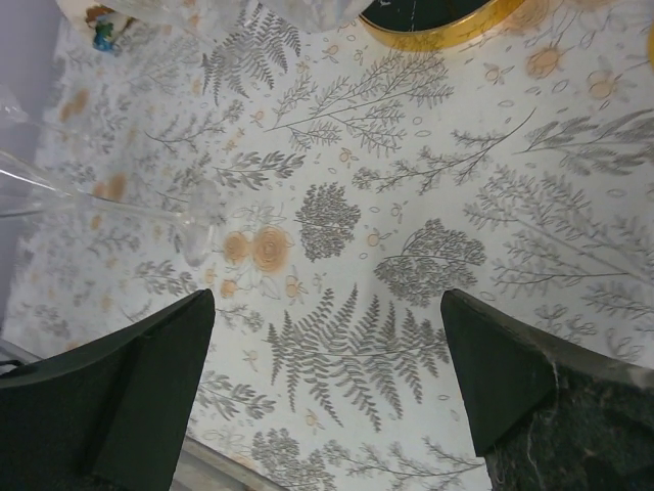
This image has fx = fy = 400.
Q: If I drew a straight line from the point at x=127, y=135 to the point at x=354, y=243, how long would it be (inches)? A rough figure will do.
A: Around 14 inches, point to point.
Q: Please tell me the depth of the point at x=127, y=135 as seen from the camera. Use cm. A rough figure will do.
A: Depth: 48 centimeters.
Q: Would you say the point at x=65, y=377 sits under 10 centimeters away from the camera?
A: yes
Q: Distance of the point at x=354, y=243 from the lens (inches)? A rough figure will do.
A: 12 inches or so.
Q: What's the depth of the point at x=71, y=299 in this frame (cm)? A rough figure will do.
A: 51 centimeters.
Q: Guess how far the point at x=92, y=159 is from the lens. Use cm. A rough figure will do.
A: About 52 centimeters from the camera.
